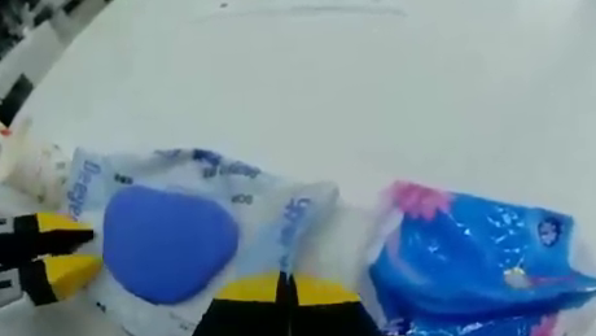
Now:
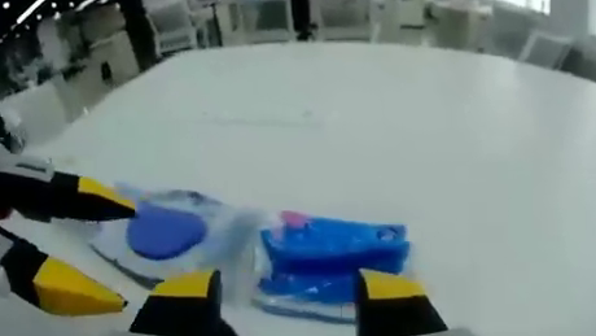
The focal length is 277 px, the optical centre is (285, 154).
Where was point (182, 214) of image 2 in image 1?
[186, 201]
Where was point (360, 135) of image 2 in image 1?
[464, 35]
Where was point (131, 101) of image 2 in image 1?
[120, 15]
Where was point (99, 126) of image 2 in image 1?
[81, 57]
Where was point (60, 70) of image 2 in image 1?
[60, 7]
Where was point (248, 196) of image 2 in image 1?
[304, 151]
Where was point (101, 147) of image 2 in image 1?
[81, 85]
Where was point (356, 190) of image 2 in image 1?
[491, 138]
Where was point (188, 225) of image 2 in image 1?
[200, 226]
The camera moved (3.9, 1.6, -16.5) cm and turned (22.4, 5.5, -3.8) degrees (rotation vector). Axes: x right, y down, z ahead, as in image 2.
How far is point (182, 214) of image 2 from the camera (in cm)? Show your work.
Match in image 1: (186, 201)
Lens distortion: too large to triangulate
Estimated depth ≈ 30.3 cm
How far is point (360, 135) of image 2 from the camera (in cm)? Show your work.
Match in image 1: (464, 35)
Lens distortion: too large to triangulate
Estimated depth ≈ 41.3 cm
